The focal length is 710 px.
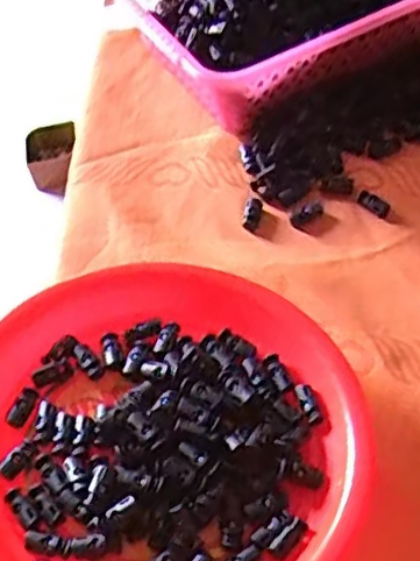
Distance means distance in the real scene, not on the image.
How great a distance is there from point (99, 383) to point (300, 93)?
302 mm

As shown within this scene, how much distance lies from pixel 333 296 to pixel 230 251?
0.09 meters

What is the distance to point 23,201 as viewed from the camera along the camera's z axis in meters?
1.33

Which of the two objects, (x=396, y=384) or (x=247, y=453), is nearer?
(x=247, y=453)

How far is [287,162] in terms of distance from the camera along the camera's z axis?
1.968ft

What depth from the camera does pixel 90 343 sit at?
48.1 cm

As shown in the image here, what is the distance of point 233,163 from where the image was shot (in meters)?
0.62

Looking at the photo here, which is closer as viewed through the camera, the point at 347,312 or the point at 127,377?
the point at 127,377

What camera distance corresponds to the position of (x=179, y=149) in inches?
25.11

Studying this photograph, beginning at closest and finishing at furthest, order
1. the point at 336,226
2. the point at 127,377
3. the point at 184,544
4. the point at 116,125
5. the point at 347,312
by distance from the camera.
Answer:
the point at 184,544 → the point at 127,377 → the point at 347,312 → the point at 336,226 → the point at 116,125

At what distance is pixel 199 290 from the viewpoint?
49.0 cm

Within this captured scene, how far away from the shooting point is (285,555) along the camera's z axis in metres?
0.39

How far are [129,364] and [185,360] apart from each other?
3.7 centimetres

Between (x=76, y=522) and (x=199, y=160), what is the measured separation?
13.30 inches

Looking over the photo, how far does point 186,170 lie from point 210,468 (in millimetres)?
290

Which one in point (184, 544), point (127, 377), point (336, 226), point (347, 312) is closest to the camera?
point (184, 544)

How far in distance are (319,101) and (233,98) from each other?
75mm

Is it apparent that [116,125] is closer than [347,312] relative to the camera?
No

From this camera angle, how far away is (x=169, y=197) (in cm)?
60.2

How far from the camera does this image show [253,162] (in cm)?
60.8

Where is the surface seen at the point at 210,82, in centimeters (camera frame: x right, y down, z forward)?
(0.0, -15.3, 58.7)

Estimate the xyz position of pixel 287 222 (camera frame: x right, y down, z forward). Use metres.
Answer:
(0.061, -0.044, 0.575)

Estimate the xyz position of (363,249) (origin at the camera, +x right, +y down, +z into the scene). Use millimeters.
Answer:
(118, -23, 558)
